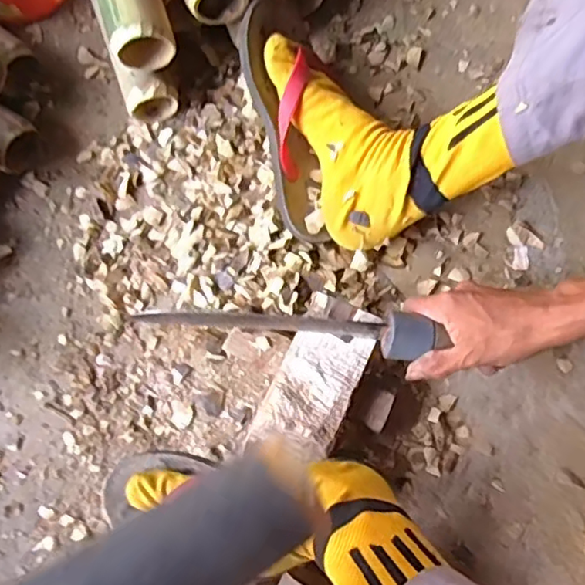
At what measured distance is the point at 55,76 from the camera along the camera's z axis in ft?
2.098

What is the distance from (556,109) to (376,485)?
1.061ft

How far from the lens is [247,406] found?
587mm

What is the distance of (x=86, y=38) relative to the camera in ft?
2.147

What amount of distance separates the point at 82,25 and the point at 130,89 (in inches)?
5.60

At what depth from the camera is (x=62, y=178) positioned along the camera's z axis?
628mm

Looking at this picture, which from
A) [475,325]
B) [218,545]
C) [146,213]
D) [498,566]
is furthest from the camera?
[146,213]

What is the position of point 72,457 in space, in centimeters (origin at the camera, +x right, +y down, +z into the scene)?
(-21.1, 15.8, 58.3)

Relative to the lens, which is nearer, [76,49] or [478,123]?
[478,123]

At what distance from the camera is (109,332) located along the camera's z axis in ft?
1.970

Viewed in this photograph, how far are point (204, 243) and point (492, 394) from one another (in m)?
0.316

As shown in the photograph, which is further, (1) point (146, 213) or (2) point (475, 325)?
(1) point (146, 213)

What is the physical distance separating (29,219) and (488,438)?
50.7 cm

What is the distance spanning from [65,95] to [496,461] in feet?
1.882

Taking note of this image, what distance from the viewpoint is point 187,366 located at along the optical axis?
0.593 metres

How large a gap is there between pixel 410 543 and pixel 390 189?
0.966 ft

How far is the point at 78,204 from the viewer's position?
24.45 inches

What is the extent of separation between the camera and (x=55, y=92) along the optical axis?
63.9 centimetres

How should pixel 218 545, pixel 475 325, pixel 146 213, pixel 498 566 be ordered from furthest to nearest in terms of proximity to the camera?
pixel 146 213
pixel 498 566
pixel 475 325
pixel 218 545

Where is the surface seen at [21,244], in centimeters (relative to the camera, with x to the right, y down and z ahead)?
(-27.7, -5.0, 61.7)

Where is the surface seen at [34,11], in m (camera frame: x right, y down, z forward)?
(-0.278, -0.303, 0.647)

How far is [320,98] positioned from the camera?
21.78 inches
